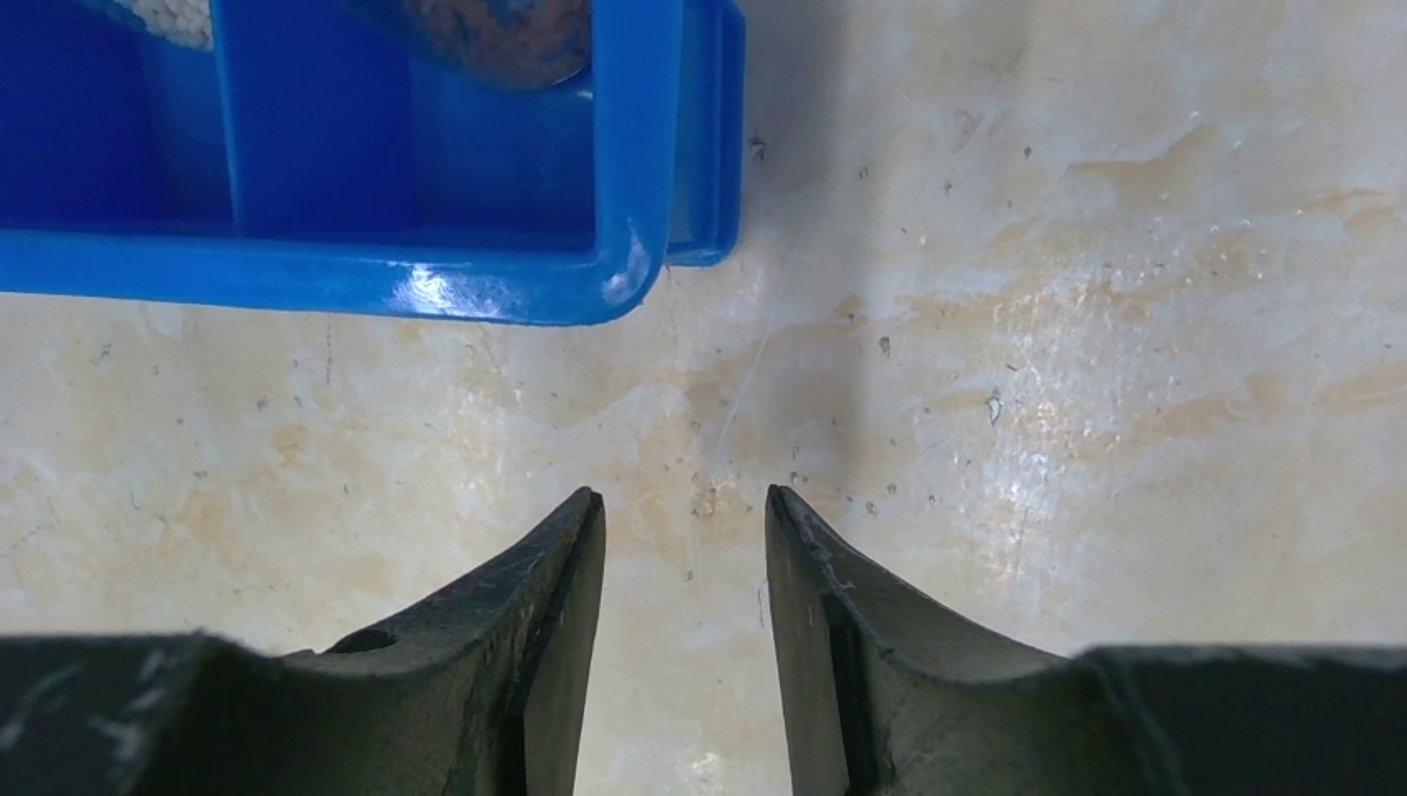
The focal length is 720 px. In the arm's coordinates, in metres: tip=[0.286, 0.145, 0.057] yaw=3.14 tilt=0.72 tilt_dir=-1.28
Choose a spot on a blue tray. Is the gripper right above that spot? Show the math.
Blue tray: pixel (296, 173)
Going straight down, the gripper lands at: (727, 449)
Gap right in the picture ≈ -0.080 m
Gap up in the picture ≈ 0.067 m
Picture right, in the arm's axes = (cos(yaw), sin(yaw)) = (cos(3.14), sin(3.14)) = (-1.000, 0.002)
Picture up, in the arm's axes = (-sin(yaw), cos(yaw)) = (-0.002, -1.000)
Move = gap right * picture right + gap up * picture up = -0.080 * (-1.000, 0.002) + 0.067 * (-0.002, -1.000) = (0.080, -0.067) m
New position = tip + move = (0.286, 0.145) + (0.080, -0.067) = (0.366, 0.078) m
Length of the move = sqrt(0.080^2 + (-0.067)^2) = 0.104 m
Lined up (within 0.02 m)? 0.104 >= 0.02, so no
